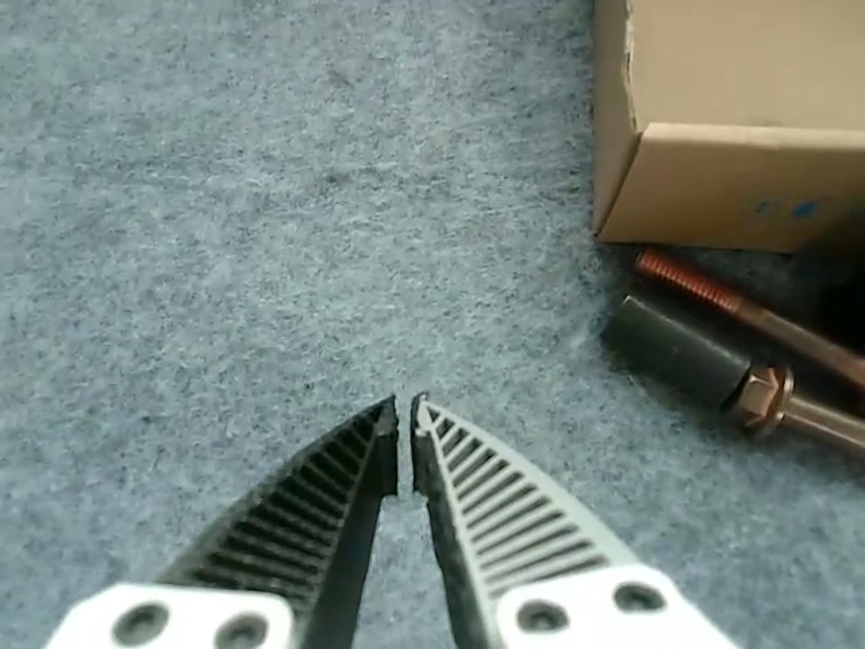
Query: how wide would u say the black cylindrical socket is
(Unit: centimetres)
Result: 1.9
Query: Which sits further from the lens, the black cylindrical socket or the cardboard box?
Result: cardboard box
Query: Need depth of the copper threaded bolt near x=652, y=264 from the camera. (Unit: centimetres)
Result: 16.8
